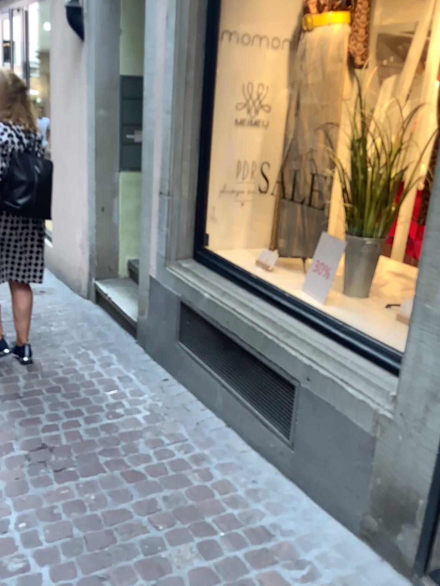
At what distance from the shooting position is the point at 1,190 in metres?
3.13

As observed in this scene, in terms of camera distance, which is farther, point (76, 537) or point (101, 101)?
point (101, 101)

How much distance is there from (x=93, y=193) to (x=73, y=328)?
3.61 ft

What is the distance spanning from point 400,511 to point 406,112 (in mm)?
2446

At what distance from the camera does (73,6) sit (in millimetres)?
4356

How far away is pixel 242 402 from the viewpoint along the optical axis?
2777 mm

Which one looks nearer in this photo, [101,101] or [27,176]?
[27,176]

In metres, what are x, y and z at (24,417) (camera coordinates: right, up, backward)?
(-0.95, -0.60, -2.90)

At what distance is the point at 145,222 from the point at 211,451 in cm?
156

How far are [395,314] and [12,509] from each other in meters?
1.75

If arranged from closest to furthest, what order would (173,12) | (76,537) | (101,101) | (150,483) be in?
(76,537)
(150,483)
(173,12)
(101,101)

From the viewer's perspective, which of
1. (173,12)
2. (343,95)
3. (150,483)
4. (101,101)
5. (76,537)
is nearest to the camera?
(76,537)

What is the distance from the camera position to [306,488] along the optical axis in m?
2.36

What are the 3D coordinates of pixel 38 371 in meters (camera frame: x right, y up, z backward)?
(-1.04, -0.45, -3.43)

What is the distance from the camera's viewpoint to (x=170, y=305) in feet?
11.1

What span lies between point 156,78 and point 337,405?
1977mm

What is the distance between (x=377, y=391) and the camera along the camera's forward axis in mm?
2016

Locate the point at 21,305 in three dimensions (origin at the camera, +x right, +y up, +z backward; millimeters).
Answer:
(-1149, -71, -3465)

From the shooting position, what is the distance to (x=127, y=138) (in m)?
4.55

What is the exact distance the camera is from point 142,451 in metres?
2.65

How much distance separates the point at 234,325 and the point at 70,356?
4.38ft

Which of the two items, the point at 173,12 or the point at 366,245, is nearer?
the point at 366,245

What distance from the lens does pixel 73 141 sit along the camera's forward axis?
15.6ft
